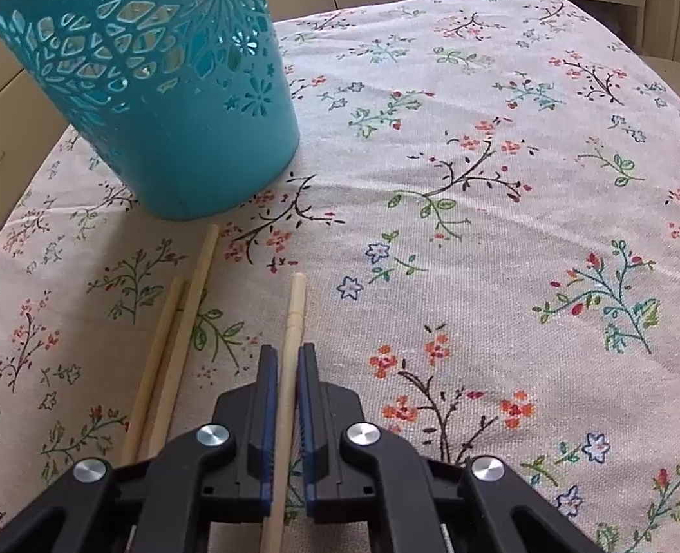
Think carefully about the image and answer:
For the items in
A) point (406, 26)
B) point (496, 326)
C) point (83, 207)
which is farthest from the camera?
point (406, 26)

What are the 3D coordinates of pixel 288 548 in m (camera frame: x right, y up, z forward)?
(-0.012, -0.080, 0.096)

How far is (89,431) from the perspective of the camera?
0.127 m

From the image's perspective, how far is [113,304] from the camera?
164 millimetres

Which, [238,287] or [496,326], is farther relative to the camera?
[238,287]

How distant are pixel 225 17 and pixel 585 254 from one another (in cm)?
16.0

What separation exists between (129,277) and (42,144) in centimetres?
143.5

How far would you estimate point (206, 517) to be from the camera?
0.218 feet

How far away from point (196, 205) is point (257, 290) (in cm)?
5.9

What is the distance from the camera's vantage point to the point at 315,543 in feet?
0.314

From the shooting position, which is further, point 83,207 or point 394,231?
point 83,207

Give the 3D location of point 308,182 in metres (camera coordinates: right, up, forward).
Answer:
(-0.014, 0.044, 0.182)

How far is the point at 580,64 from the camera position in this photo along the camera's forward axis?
0.194m

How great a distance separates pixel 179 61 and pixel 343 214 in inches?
3.55

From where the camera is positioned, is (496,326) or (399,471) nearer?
(399,471)

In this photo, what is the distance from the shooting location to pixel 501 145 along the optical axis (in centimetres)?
17.0

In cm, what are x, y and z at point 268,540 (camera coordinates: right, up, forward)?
(-1.8, -7.8, 9.7)

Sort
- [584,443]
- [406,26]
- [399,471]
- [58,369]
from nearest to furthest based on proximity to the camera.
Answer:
[399,471], [584,443], [58,369], [406,26]

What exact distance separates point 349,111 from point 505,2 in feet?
0.676

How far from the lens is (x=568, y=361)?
0.360ft

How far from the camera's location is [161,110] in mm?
131

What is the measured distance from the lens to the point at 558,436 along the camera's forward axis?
0.098 m

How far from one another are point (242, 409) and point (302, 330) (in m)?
0.049
